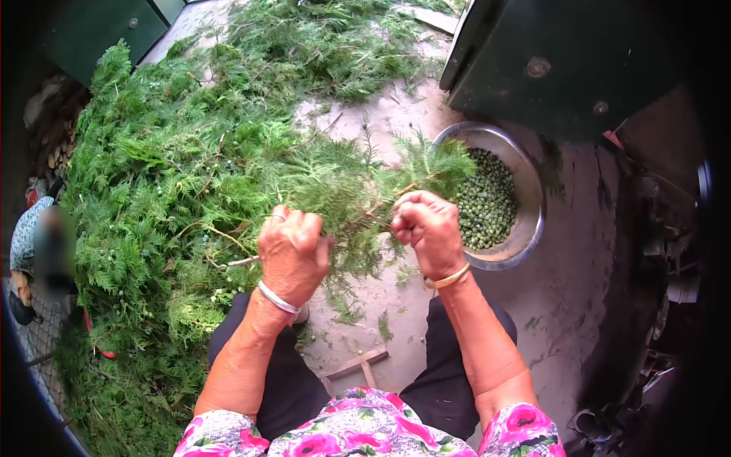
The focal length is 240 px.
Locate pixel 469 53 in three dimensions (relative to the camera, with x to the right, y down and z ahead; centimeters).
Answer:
(32.6, -47.5, 48.7)

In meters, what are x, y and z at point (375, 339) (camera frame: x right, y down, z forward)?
(0.064, 0.393, 0.693)

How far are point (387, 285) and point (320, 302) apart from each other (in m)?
0.22

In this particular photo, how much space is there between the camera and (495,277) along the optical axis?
0.77 meters

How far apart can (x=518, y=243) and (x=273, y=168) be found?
811mm

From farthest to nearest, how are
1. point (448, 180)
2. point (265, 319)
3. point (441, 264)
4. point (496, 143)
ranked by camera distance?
1. point (496, 143)
2. point (448, 180)
3. point (441, 264)
4. point (265, 319)

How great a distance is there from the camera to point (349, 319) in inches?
27.50

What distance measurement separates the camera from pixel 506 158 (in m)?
0.70

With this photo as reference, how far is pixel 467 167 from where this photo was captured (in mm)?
377

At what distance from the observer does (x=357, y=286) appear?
0.71 metres

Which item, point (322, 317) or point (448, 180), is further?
point (322, 317)

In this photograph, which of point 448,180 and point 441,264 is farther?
point 448,180

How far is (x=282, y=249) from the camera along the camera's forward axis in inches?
9.15

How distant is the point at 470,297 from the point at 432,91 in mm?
815

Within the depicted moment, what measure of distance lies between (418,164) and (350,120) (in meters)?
0.51

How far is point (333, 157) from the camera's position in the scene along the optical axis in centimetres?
31.6

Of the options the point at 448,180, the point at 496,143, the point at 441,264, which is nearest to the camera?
the point at 441,264

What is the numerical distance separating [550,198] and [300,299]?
3.383ft

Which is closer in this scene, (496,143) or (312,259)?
(312,259)

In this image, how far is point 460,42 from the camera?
47.5cm

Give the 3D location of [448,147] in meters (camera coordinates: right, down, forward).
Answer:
(0.164, -0.127, 0.377)

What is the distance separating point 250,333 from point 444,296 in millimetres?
236

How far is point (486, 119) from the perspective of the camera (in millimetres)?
747
